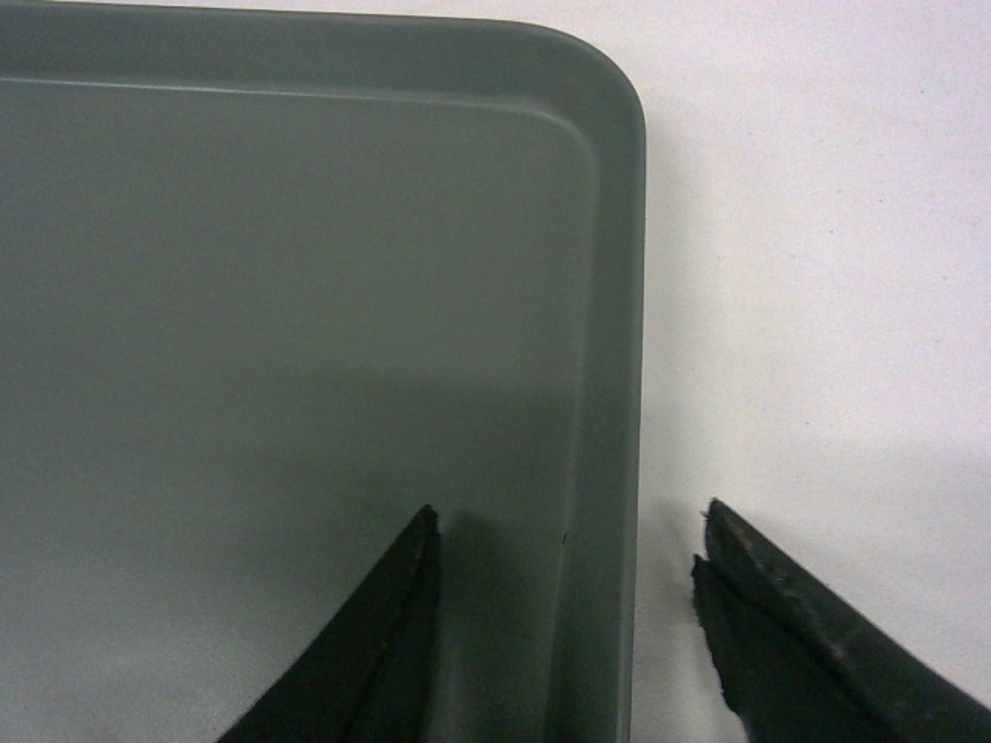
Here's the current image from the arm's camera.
Q1. On which side of the tray located at (281, 279) does the gripper appear in the picture, right or left?
A1. Right.

Q2. OK, so which way does the bare checkout located at (821, 232) need to be slid to line up with the gripper, left or right in this view?
A2. Left.

